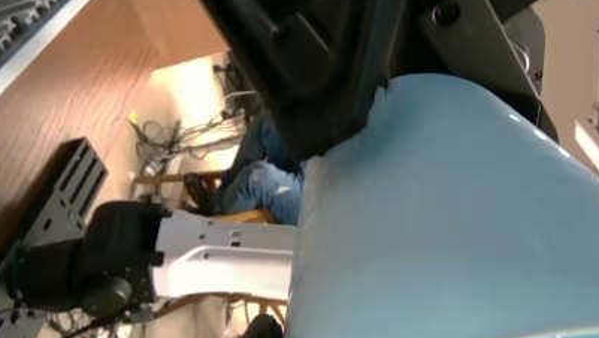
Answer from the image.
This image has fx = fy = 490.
sensor-to-point at (572,85) distance (metres) = 3.84
the point at (421,66) ↔ the point at (580,124) distance (metres) = 4.31
the point at (212,74) vs the point at (389,5) closest = point at (389,5)
